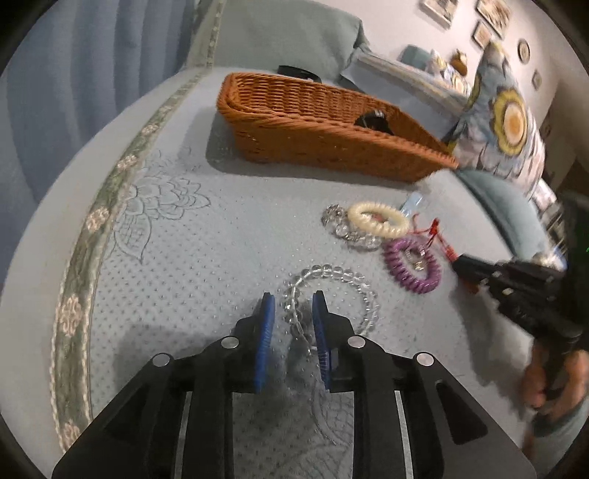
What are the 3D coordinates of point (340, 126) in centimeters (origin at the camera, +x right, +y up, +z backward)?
(3.9, 9.9, -17.0)

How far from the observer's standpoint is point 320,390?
0.336 feet

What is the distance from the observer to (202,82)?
449 mm

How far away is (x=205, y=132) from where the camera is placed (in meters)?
0.241

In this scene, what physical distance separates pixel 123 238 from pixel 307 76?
1.000 meters

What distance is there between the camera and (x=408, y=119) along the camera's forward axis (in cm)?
29.6

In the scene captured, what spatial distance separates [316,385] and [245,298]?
0.210 ft

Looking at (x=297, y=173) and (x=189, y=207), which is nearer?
(x=189, y=207)

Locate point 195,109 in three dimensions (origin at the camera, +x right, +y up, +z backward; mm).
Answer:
(-159, 216, -292)

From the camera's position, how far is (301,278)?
144 millimetres

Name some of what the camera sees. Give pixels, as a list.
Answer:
- crystal bracelet (333, 217)
- clear bead bracelet (333, 274)

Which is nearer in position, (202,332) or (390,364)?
(390,364)

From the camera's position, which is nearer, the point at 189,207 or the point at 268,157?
the point at 189,207

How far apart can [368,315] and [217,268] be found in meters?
0.102

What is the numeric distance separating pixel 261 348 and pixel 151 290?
0.083 metres

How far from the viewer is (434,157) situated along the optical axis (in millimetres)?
204

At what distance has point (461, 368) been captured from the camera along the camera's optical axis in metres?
0.121

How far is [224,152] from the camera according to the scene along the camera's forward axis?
0.217 m
